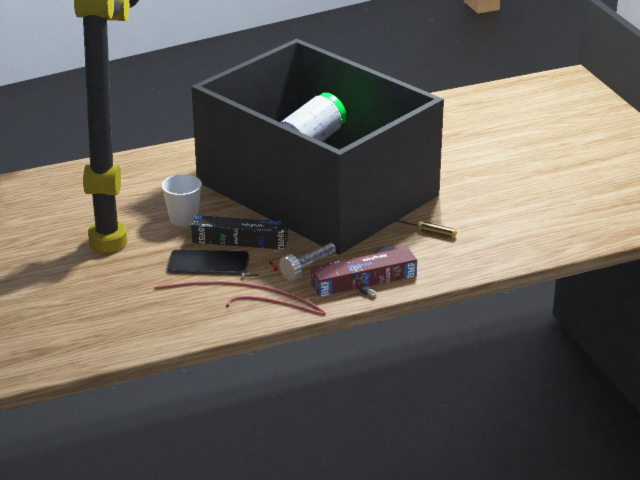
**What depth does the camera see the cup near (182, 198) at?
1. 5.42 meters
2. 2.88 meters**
2

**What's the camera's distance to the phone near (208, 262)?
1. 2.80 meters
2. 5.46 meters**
1

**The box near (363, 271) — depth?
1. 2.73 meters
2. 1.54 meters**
1

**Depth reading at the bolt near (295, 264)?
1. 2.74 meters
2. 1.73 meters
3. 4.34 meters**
1

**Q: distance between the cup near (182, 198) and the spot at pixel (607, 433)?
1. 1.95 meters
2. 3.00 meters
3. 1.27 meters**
3

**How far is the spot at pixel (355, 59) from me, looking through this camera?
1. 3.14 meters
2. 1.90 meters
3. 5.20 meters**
3

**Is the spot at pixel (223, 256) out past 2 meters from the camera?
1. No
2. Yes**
2

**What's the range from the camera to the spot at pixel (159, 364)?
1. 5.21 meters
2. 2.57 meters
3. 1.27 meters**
2

